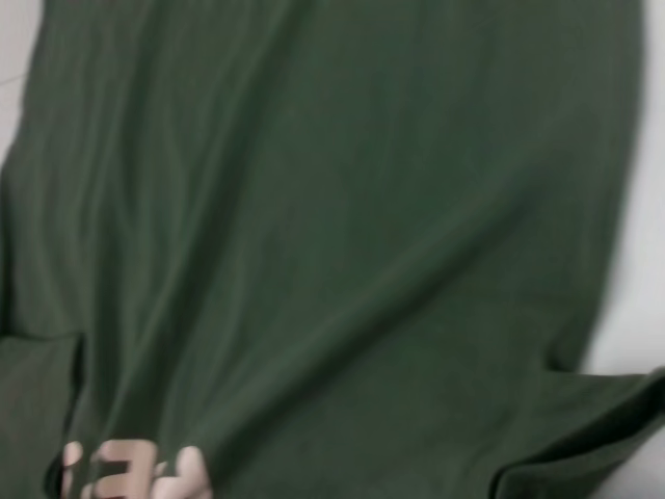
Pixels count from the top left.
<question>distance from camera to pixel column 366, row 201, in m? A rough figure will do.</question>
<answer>Pixel column 366, row 201 sits about 0.32 metres away.</answer>
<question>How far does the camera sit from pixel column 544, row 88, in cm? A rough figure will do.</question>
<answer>28 centimetres from the camera.</answer>
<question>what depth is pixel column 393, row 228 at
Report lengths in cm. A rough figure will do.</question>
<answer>Estimated at 30 centimetres.</answer>
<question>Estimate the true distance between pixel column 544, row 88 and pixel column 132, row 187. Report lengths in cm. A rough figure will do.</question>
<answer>About 28 centimetres, straight-line.</answer>
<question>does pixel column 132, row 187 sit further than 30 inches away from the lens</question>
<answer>No.</answer>
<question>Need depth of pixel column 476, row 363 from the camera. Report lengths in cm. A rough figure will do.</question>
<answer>The depth is 26 centimetres.</answer>
